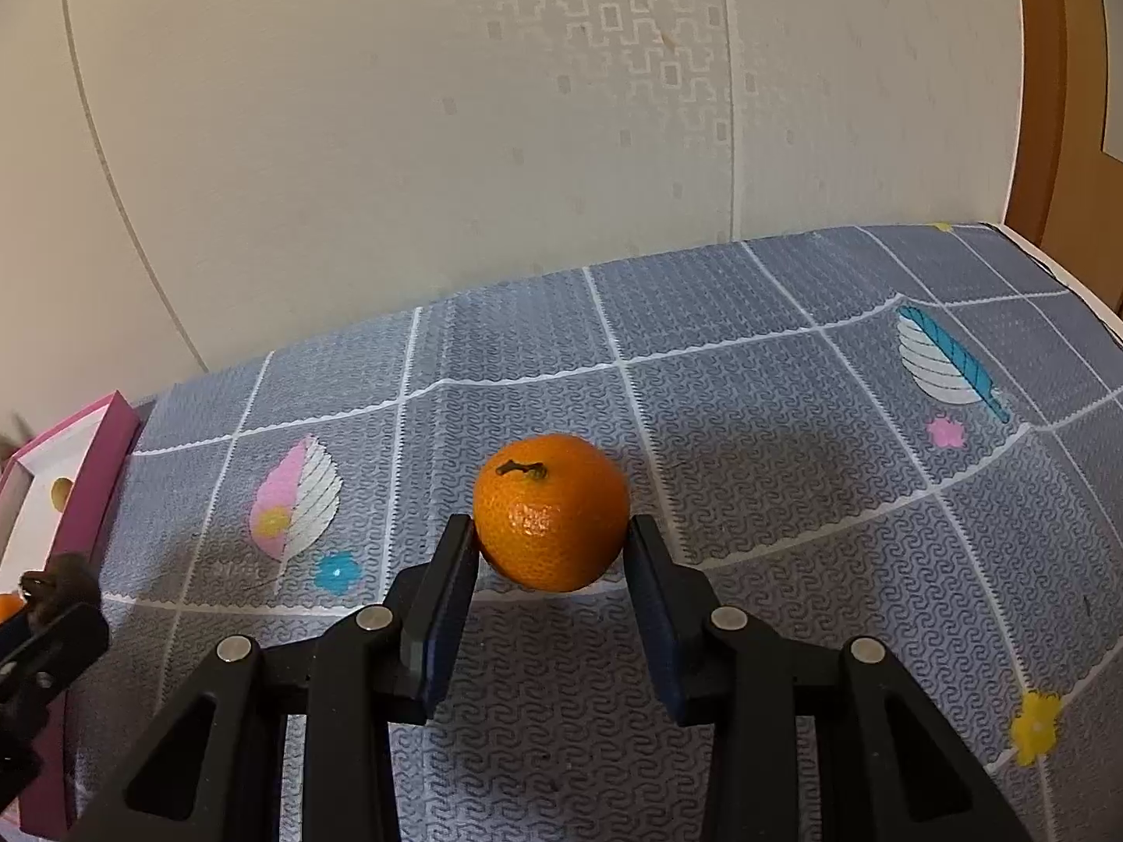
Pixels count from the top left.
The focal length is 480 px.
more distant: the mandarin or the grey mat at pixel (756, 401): The grey mat.
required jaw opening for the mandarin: 4 centimeters.
